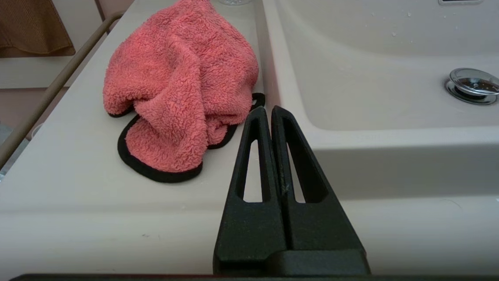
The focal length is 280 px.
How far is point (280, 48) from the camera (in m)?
0.257
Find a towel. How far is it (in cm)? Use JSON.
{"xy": [179, 81], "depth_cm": 21.2}
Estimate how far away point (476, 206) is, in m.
0.193
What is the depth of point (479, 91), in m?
0.389
